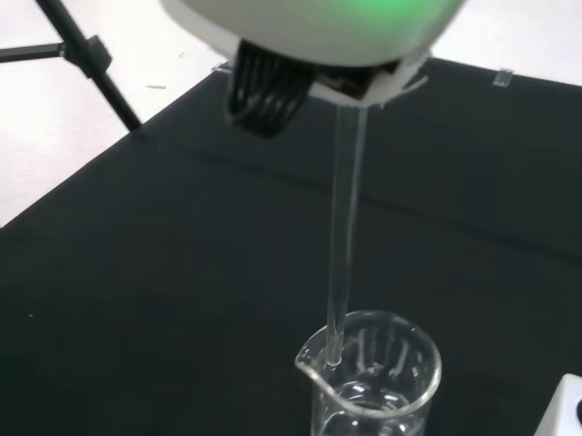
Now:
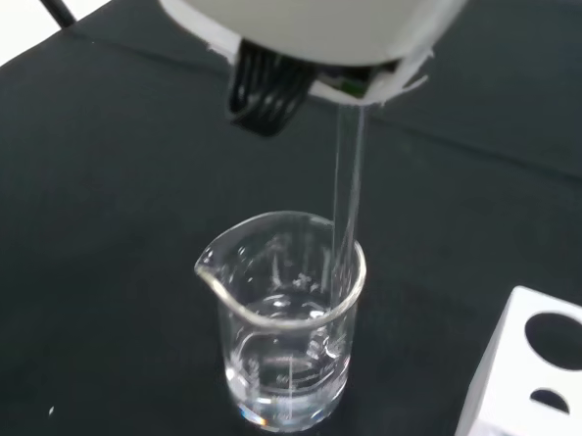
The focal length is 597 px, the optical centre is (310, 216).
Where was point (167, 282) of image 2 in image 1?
[248, 367]
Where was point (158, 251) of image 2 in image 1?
[237, 338]
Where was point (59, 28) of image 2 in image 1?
[128, 131]
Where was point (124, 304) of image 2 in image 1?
[213, 387]
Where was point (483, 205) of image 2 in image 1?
[520, 292]
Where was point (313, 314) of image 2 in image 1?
[387, 398]
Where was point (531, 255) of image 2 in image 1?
[568, 338]
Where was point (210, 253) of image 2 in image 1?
[307, 349]
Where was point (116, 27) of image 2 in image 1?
[178, 129]
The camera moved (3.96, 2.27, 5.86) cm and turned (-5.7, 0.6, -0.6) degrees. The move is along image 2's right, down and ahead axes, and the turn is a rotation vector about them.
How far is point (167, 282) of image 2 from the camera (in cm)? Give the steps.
Match in image 1: (248, 367)
Lens distortion: small
With the camera's turn undone = (248, 367) rotated by (5.7, -0.6, 0.6) degrees = (242, 305)
Parallax in x = 242 - 167 = 75 px
Pixels from centre = 242 - 310 = -68 px
Depth = (focal length · move right - pixels from centre · move ahead) / parallax = (597 · 3.96 - (-68) · 5.86) / 75 = (2364.12 - (-398.48)) / 75 = 2762.6 / 75 = 36.8 cm
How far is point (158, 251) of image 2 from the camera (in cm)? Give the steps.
Match in image 1: (237, 338)
Lens distortion: small
With the camera's turn undone = (237, 338) rotated by (5.7, -0.6, 0.6) degrees = (231, 276)
Parallax in x = 231 - 158 = 73 px
Pixels from centre = 231 - 310 = -79 px
Depth = (focal length · move right - pixels from centre · move ahead) / parallax = (597 · 3.96 - (-79) · 5.86) / 73 = (2364.12 - (-462.94)) / 73 = 2827.06 / 73 = 38.7 cm
